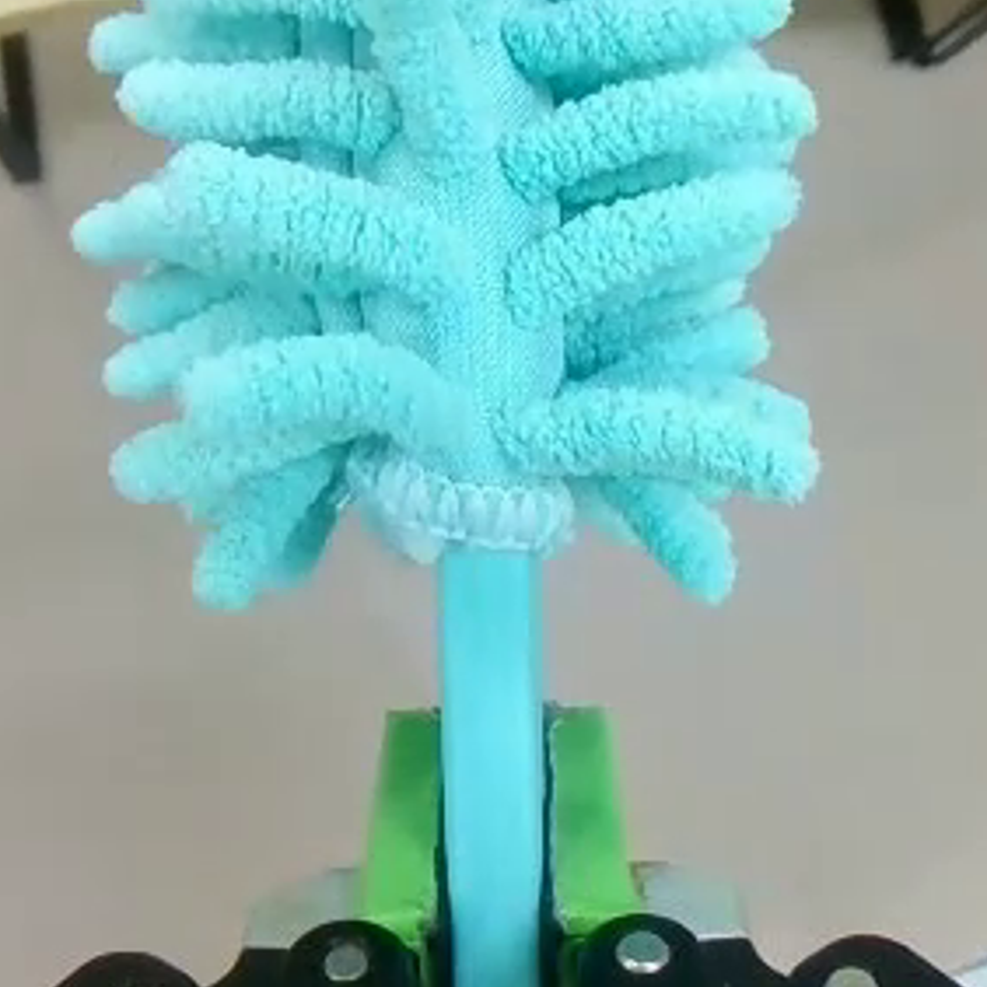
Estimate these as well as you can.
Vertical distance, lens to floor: 0.519 meters.
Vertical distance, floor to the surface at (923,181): 0.000 meters.
